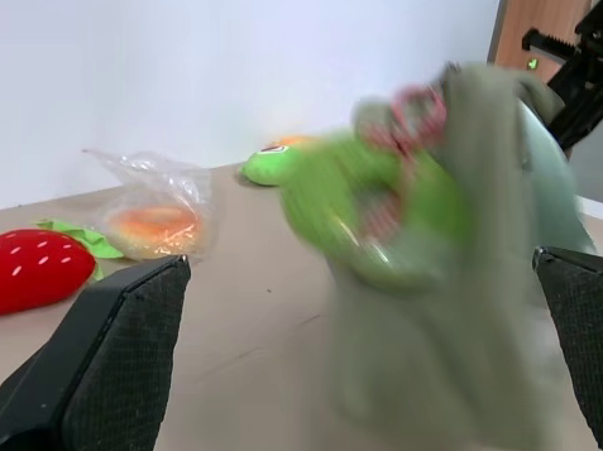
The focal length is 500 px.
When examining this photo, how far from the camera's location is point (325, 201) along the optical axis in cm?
19.2

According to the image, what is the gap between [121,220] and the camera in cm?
52.0

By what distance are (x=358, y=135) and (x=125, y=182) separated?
1.395ft

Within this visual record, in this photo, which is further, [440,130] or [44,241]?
[44,241]

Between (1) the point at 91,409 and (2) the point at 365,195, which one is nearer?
(1) the point at 91,409

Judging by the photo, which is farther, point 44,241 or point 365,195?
point 44,241

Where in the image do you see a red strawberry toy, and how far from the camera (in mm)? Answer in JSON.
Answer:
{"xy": [20, 272], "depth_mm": 412}

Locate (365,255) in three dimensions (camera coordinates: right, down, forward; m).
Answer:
(0.024, 0.011, 0.180)

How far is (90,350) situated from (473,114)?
0.526 feet

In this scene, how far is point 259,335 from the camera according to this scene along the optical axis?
0.41 metres

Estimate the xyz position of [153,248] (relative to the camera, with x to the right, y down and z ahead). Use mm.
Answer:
(-145, 22, 498)

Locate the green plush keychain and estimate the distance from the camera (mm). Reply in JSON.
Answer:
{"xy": [371, 200], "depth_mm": 192}

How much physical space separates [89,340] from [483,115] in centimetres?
15.8

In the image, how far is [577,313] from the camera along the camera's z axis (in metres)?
0.09

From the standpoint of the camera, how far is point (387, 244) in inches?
7.14

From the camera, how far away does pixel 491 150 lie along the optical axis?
0.575 feet

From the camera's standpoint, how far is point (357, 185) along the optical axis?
19.5 cm

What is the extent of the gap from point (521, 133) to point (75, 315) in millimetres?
160

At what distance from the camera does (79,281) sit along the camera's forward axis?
0.44 metres
